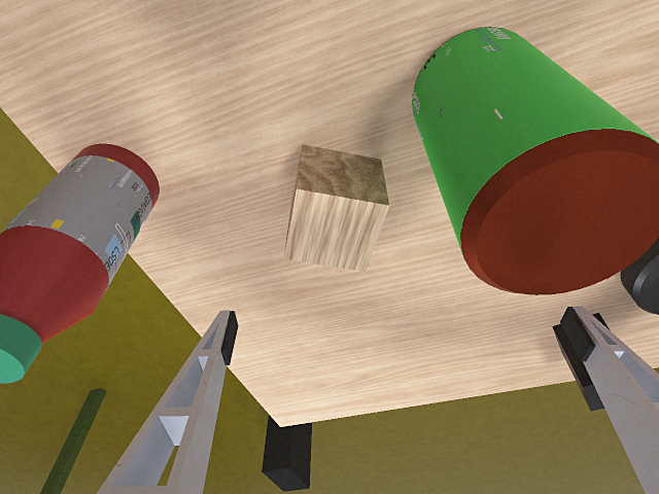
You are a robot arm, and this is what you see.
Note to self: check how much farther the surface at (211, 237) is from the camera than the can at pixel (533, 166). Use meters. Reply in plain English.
The surface at (211, 237) is 0.175 meters farther back.
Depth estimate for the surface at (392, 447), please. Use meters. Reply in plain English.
The depth is 2.506 meters.
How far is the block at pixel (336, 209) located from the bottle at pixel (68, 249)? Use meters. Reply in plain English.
Close to 0.126 meters.
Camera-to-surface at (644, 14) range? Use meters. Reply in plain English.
It's roughly 0.199 meters from the lens.
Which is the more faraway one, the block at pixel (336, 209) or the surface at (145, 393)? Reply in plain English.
the surface at (145, 393)
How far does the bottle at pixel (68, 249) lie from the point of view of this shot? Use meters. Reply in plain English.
It's about 0.185 meters away.
